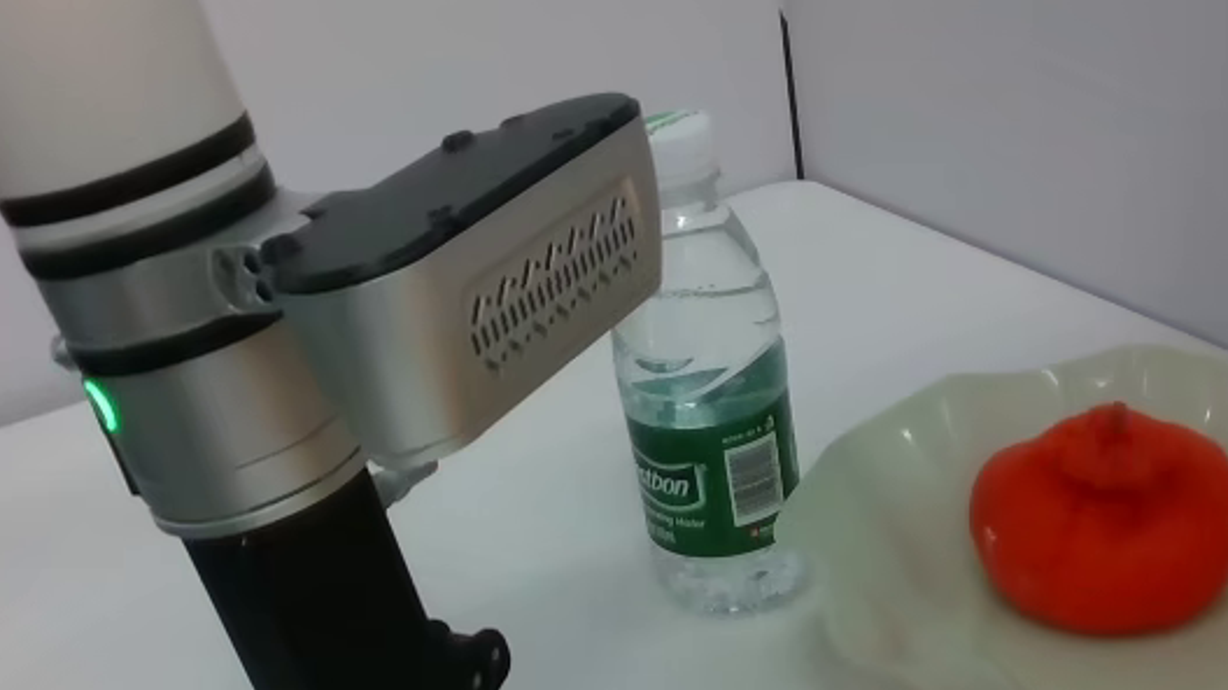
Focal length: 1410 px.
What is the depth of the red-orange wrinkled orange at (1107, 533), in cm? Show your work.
Real size ≈ 7.5 cm
Endpoints: (1107, 404), (1107, 635)
Apparent size = 635 − 404 = 231 px
Depth = focal length × real size / apparent size = 1410 × 7.5 / 231 = 45.8 cm
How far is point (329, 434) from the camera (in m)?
0.322
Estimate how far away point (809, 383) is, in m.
0.687
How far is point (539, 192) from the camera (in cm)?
29.1
